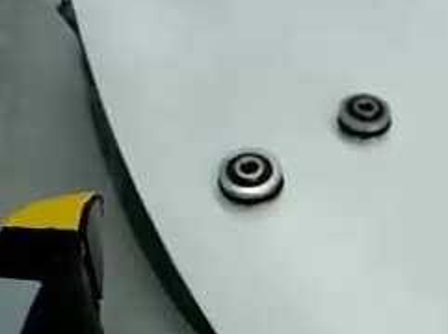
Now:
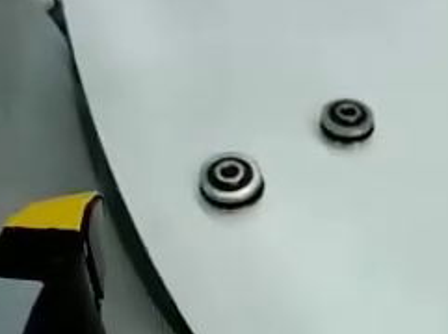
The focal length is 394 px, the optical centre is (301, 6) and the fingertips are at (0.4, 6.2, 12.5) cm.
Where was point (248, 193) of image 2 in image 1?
[268, 189]
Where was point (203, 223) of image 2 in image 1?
[222, 219]
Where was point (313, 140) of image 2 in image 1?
[331, 135]
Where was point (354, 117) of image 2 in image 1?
[371, 112]
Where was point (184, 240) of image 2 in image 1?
[203, 236]
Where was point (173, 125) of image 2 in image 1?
[186, 122]
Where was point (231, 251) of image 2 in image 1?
[249, 248]
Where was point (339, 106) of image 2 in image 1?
[356, 101]
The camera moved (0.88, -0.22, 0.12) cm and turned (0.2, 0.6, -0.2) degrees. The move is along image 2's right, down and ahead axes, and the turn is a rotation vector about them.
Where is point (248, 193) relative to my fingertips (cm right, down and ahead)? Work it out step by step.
In image 1: (268, 189)
Lens distortion: too large to triangulate
Depth by eye ≈ 23.0 cm
Right of the camera ≈ -3.4 cm
Down from the camera ≈ 12.0 cm
Offset = (right, down, depth) - fingertips = (-3.4, 12.0, 23.0) - (0.4, 6.2, 12.5) = (-3.8, 5.8, 10.5) cm
Would the fingertips close on that exact spot? no
